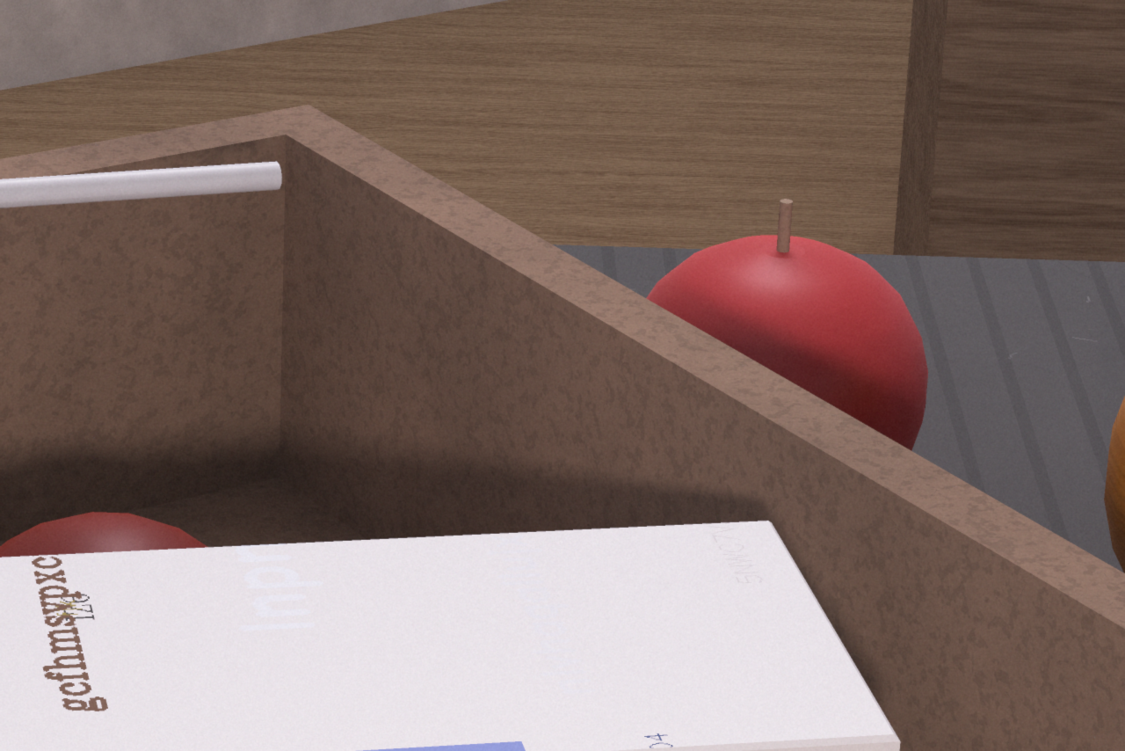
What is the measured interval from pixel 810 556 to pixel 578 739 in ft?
0.347

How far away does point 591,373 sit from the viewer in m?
0.752

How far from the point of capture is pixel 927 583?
682 mm

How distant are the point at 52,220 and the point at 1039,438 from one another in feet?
0.720

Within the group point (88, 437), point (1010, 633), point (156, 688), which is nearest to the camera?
point (156, 688)

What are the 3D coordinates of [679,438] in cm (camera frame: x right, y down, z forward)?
(2.0, 1.1, 73.3)

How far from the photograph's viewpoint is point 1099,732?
0.653 metres

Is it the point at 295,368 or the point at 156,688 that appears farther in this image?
the point at 295,368

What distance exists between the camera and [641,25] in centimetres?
410.6

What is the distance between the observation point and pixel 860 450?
70.0 centimetres

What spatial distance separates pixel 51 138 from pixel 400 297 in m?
2.979

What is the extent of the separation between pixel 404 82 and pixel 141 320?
3.113 metres

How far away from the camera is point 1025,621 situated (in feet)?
2.175

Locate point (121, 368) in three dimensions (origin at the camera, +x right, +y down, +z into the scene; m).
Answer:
(-0.084, -0.001, 0.824)

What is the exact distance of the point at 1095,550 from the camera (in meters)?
0.847

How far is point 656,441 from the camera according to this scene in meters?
0.739

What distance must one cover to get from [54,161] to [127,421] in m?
0.055

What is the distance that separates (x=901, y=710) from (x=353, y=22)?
3.398m

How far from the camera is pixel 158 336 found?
0.826 meters

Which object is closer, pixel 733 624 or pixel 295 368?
pixel 733 624

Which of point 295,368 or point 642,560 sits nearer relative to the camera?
point 642,560

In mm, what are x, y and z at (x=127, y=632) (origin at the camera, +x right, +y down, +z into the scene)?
(-64, 38, 636)

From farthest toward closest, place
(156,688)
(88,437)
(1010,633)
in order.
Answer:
1. (88,437)
2. (1010,633)
3. (156,688)
